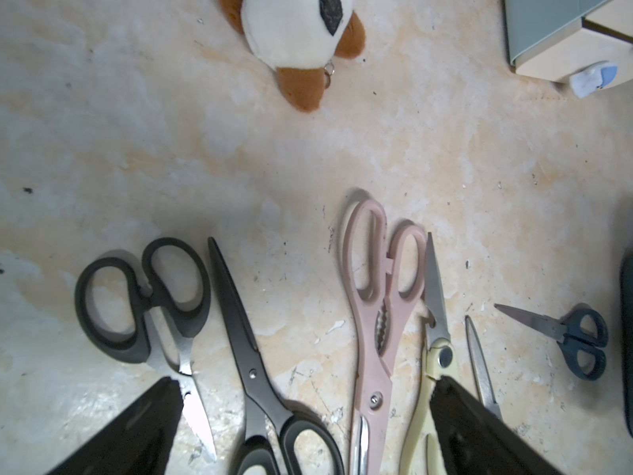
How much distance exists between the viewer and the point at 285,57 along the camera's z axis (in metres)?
0.150

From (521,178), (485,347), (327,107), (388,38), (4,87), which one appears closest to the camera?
(4,87)

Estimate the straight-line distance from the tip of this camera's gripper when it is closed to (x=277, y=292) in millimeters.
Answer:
74

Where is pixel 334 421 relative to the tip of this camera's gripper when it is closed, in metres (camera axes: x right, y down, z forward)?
(0.013, 0.063, 0.079)

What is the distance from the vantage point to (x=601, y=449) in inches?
11.43

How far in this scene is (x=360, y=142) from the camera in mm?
190

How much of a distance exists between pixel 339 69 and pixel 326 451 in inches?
9.49

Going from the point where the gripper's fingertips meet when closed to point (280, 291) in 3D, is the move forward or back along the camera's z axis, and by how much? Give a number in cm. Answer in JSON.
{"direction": "forward", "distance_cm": 6.9}

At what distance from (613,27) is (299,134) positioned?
27.0 cm

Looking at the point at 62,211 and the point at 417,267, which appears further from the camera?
the point at 417,267

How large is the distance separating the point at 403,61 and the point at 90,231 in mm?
232

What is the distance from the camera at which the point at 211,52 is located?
15.3cm

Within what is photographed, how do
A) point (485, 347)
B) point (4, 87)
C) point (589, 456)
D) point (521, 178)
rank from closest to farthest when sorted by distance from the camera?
point (4, 87), point (485, 347), point (521, 178), point (589, 456)

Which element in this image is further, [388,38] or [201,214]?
[388,38]

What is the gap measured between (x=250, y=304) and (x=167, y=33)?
0.149 meters

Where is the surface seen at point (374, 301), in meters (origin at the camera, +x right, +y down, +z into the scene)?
(0.039, 0.040, 0.180)

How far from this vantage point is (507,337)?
24.1 cm

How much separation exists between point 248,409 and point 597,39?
1.213 ft

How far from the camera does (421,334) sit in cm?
20.6

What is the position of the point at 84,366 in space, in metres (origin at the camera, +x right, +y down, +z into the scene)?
(-0.111, 0.058, 0.126)

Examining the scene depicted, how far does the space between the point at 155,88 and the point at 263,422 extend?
0.184 meters

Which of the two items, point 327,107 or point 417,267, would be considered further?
point 417,267

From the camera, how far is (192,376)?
0.471 feet

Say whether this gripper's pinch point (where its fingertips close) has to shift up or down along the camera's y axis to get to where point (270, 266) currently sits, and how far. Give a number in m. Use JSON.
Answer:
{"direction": "up", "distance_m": 0.034}

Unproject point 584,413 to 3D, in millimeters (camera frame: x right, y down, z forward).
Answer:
(282, 173, 282)

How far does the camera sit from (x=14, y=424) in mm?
115

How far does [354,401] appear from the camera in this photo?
0.179m
